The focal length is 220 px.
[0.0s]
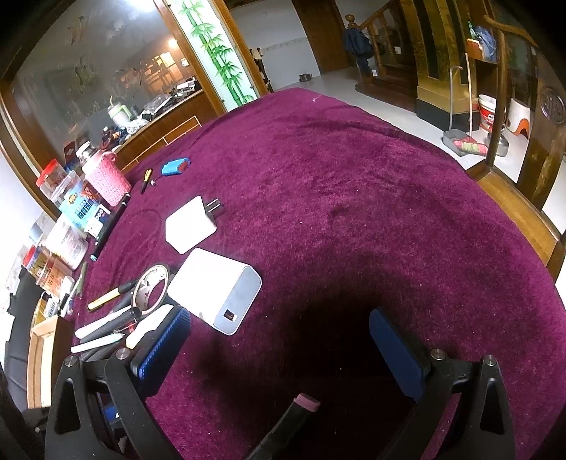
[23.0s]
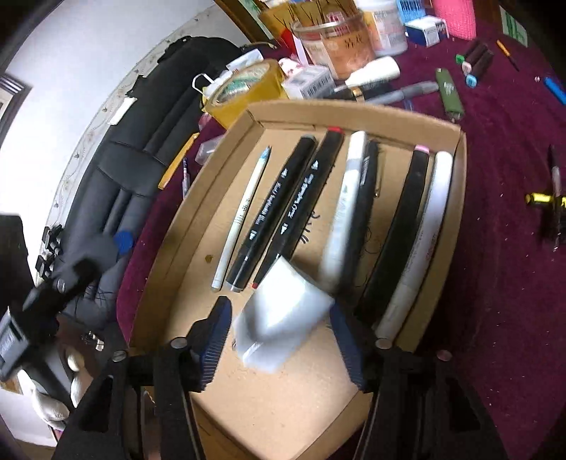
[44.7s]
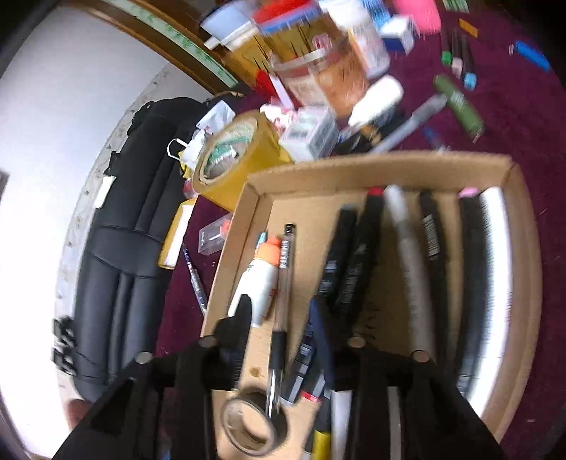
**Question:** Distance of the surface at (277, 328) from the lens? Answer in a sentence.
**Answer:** Relative to the camera, the surface at (277, 328) sits at a depth of 148 millimeters.

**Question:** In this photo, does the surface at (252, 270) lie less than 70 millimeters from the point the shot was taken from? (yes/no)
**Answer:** no

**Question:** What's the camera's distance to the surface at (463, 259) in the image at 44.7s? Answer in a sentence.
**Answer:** The surface at (463, 259) in the image at 44.7s has a depth from the camera of 94 millimeters.

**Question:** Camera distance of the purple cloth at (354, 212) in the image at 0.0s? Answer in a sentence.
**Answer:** The estimated depth of the purple cloth at (354, 212) in the image at 0.0s from the camera is 164 millimeters.

